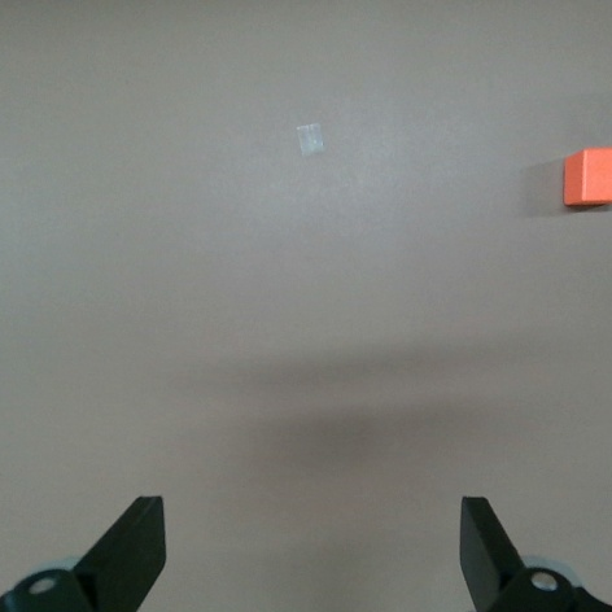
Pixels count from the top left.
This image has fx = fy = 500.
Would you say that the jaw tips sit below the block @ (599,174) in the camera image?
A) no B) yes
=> B)
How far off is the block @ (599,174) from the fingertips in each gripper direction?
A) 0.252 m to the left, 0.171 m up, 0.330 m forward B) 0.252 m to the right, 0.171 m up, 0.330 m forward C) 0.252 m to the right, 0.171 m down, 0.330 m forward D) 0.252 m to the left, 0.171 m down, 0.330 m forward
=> B)
